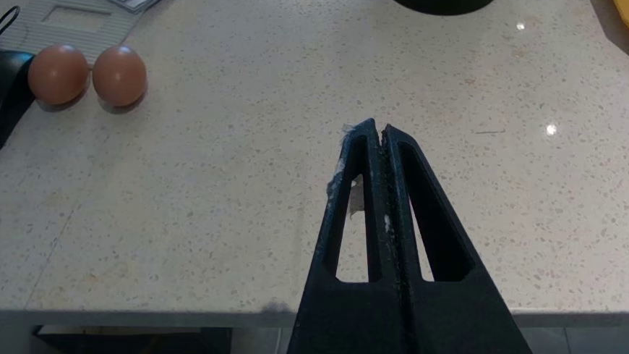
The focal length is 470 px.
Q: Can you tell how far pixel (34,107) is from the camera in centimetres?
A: around 42.4 cm
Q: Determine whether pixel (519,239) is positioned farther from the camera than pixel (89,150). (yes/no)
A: no
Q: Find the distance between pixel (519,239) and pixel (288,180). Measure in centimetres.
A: around 17.6 cm
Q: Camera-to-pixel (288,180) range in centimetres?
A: around 37.1 cm
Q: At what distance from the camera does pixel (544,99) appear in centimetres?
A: around 40.6 cm
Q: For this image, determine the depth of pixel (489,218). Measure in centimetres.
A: around 34.6 cm
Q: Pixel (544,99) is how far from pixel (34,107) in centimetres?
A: around 45.0 cm
